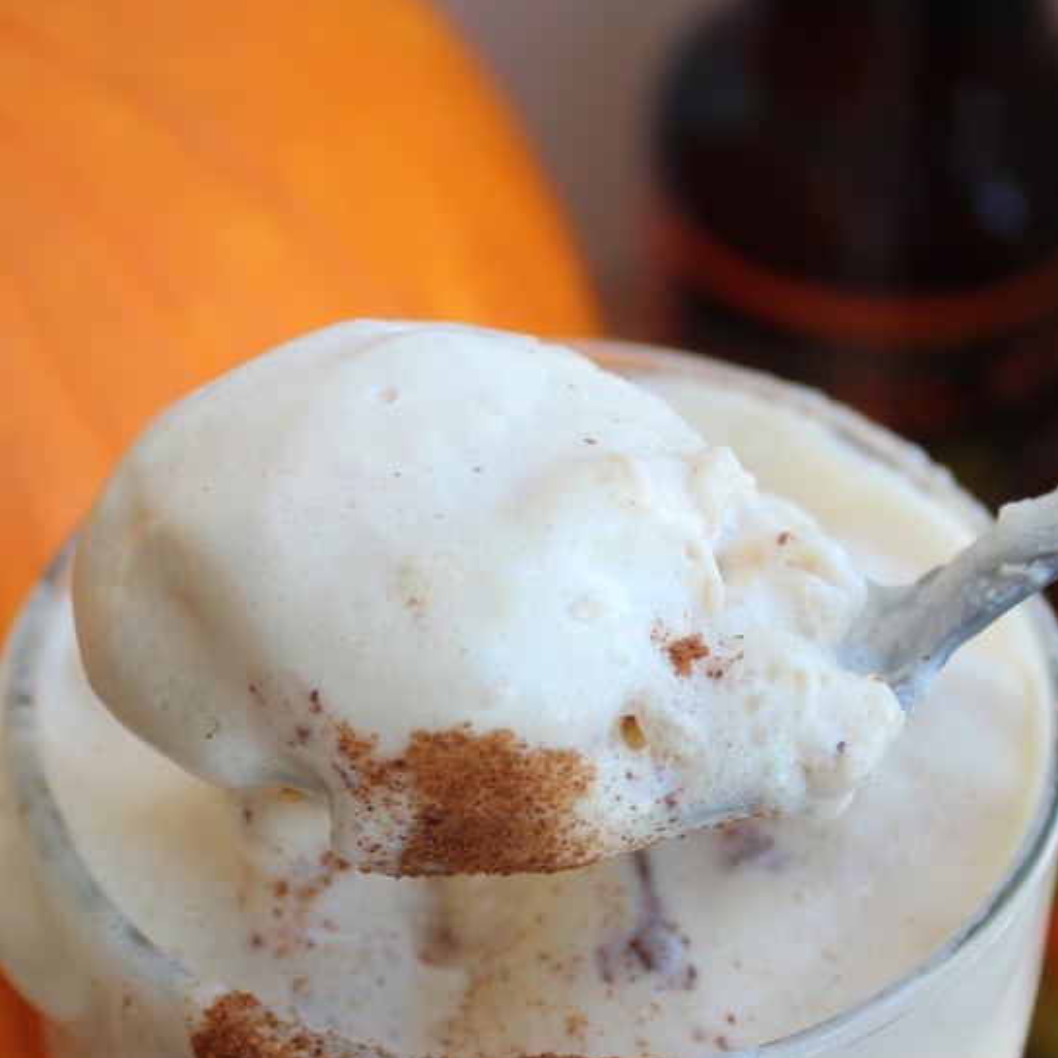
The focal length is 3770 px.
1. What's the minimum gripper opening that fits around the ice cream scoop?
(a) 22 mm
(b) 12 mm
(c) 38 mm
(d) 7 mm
(c)
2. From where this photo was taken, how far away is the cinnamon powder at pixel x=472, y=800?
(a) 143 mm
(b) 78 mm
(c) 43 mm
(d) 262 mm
(d)
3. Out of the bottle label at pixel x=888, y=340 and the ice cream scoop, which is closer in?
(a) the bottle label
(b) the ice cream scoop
(b)
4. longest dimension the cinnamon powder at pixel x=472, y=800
17 mm
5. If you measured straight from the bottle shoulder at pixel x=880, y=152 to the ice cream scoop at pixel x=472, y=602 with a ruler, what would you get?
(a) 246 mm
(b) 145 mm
(a)
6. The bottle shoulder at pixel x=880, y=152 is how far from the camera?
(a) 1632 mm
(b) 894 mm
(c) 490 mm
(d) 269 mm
(c)
